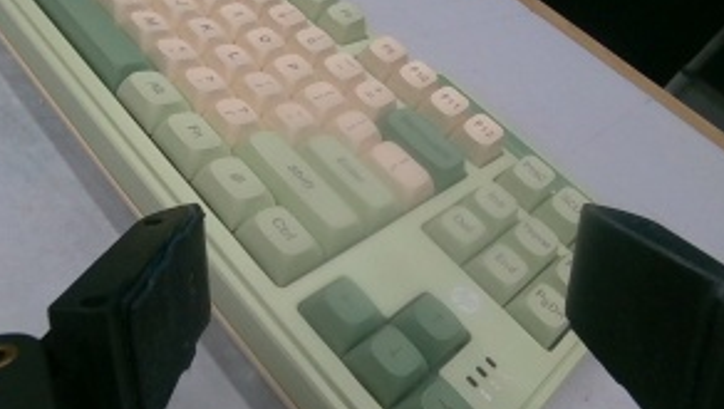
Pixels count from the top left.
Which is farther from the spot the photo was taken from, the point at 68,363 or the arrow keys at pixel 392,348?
arrow keys at pixel 392,348
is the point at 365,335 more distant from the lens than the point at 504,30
nope
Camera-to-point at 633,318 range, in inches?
3.3
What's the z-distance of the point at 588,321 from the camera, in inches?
3.7
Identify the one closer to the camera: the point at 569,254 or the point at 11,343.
point at 11,343
